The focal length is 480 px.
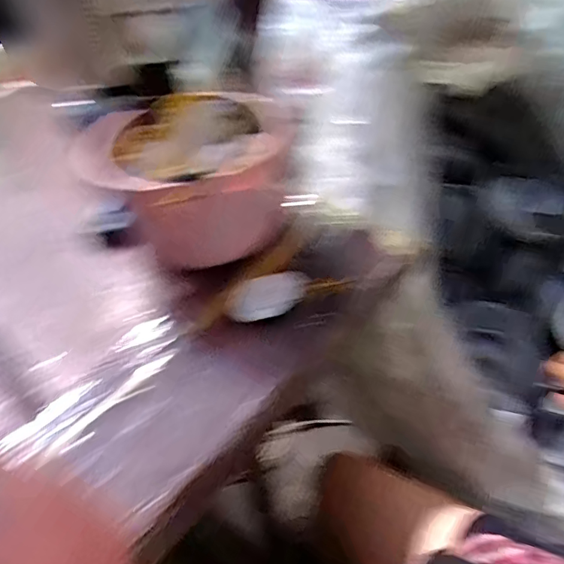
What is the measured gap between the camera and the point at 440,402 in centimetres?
62.2

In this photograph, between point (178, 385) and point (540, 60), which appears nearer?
point (178, 385)

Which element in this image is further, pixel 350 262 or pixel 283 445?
pixel 283 445

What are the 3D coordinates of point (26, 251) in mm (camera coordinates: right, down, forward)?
(-330, -39, 616)

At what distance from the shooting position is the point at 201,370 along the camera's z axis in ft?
1.620

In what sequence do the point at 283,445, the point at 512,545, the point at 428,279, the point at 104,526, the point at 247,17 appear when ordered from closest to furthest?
the point at 104,526
the point at 512,545
the point at 428,279
the point at 283,445
the point at 247,17

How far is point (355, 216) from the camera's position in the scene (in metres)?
0.629

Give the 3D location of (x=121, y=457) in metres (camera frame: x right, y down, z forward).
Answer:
(-0.138, 0.151, 0.412)

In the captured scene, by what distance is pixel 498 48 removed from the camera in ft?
2.471

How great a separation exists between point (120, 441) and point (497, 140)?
788 millimetres

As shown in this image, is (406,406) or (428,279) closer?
(406,406)

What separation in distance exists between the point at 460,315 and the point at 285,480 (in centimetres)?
64.4

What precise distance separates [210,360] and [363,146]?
39.2 centimetres

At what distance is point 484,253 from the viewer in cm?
75.3

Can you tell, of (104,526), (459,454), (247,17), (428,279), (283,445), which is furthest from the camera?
(247,17)

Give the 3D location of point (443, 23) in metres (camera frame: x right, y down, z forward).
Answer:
(0.269, -0.432, 0.797)

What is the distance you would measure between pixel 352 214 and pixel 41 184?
1.384 ft

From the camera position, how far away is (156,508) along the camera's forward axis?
389mm

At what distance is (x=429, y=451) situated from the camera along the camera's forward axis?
62.9 cm

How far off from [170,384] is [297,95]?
117.9cm

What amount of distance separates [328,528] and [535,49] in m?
0.680

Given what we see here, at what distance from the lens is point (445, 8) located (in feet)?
2.498

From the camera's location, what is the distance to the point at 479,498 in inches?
24.07
